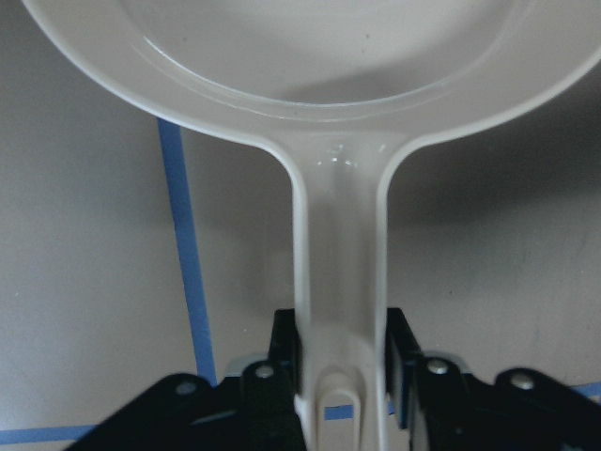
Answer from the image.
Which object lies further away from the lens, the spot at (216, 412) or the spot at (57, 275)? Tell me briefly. The spot at (57, 275) is farther.
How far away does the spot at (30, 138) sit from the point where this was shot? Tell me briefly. 8.1 inches, roughly.
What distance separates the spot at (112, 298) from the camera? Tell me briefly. Close to 9.1 inches.
